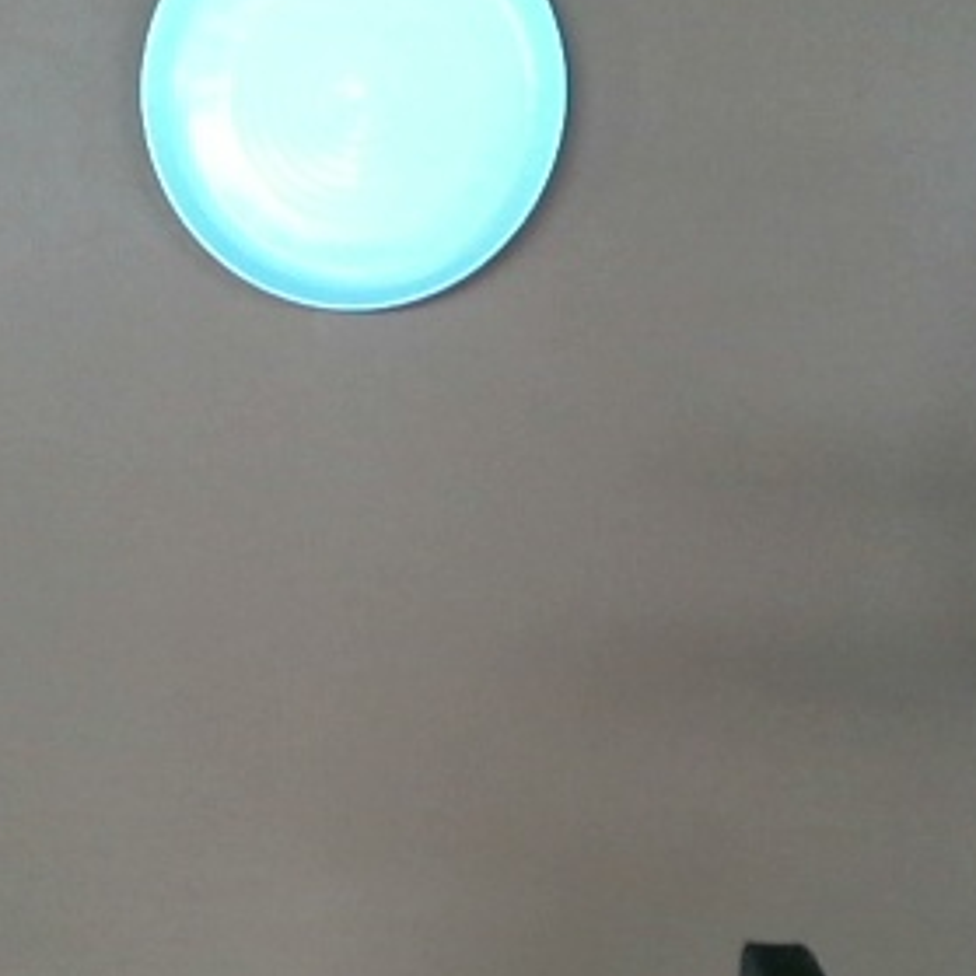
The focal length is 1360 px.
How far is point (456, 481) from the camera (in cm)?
63.2
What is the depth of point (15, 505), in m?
0.65
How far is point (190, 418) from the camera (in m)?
0.63
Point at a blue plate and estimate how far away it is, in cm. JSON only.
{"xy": [355, 68], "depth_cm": 59.6}
